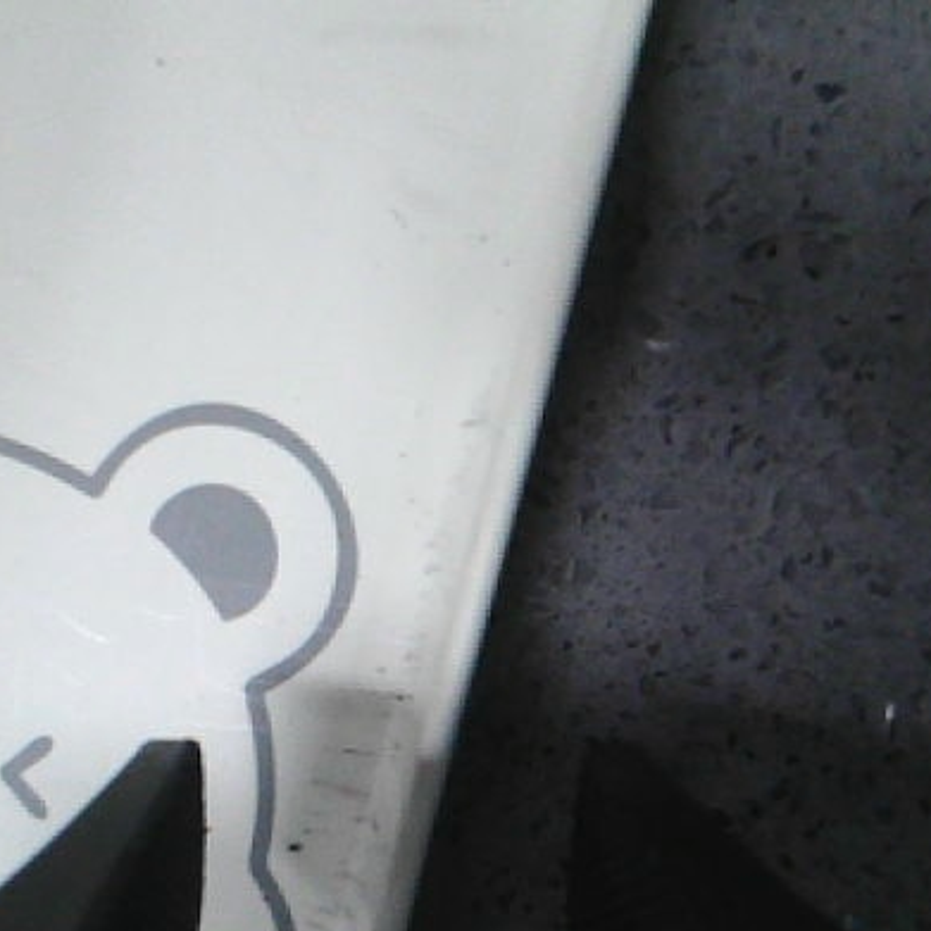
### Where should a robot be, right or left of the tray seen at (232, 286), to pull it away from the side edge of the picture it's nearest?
right

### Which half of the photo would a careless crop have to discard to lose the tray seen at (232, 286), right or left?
left

